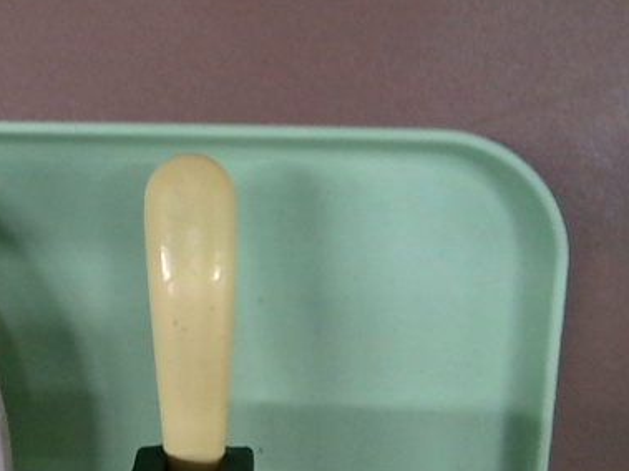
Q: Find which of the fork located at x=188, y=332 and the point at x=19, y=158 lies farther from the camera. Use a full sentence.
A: Of the fork located at x=188, y=332 and the point at x=19, y=158, the one farther from the camera is the point at x=19, y=158.
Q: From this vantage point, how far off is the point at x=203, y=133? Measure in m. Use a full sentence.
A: The estimated depth of the point at x=203, y=133 from the camera is 0.176 m.
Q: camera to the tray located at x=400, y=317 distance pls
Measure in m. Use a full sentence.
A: The tray located at x=400, y=317 sits 0.186 m from the camera.
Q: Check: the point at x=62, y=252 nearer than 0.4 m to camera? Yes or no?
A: Yes
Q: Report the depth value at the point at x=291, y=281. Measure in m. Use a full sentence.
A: The distance from the camera to the point at x=291, y=281 is 0.186 m.
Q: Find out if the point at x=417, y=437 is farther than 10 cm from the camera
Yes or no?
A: Yes
